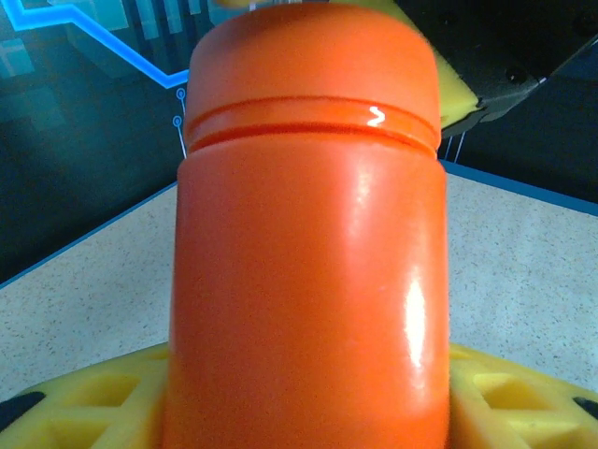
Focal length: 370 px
Prompt: Could you estimate how far the spot at (366, 301) is from the camera in mm? Roughly is fine. Answer in JSON.
Response: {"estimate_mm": 50}

Prompt: i need the depth for the bottle at (308, 263)
Answer in mm. Roughly is fine. Answer in JSON.
Response: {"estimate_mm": 49}

Prompt: Is the spot at (541, 71) set back farther from the camera than the spot at (94, 285)? Answer in JSON.
Response: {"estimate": false}

Prompt: Pick the nearer of the spot at (450, 168) and the spot at (333, 61). Answer in JSON.
Response: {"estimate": "spot at (333, 61)"}

